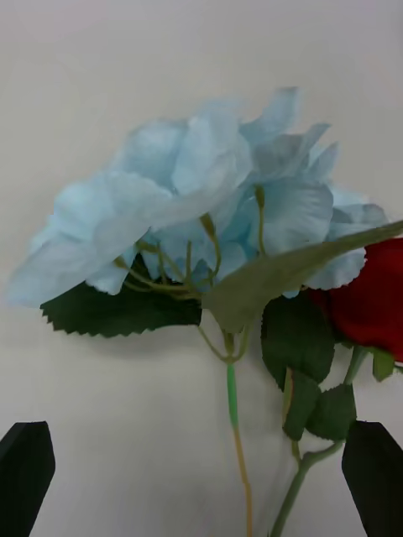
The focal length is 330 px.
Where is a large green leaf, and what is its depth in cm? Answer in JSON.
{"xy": [298, 332], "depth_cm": 18.9}
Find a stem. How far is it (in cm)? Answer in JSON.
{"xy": [308, 459], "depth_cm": 21.4}
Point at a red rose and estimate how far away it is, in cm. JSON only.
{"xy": [374, 306], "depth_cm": 17.0}
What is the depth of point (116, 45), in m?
0.19
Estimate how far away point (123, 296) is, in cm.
15.4
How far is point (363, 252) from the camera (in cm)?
16.3
